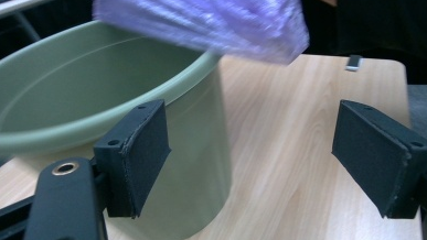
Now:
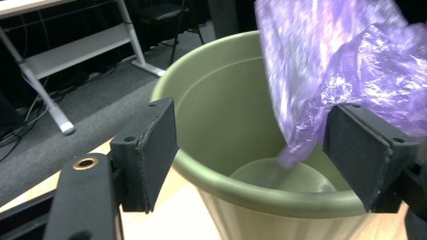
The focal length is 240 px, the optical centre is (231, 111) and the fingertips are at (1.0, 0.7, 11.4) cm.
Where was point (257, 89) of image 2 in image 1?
[127, 74]
